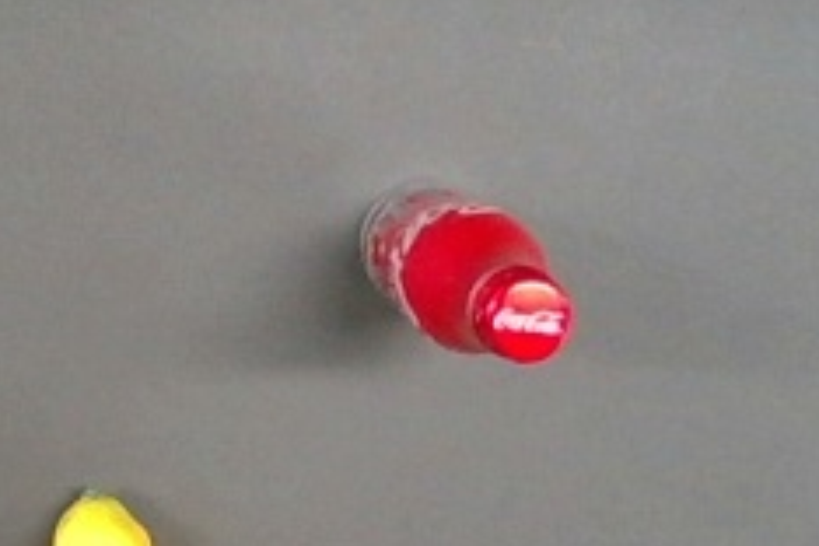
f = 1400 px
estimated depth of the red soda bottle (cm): 45.9
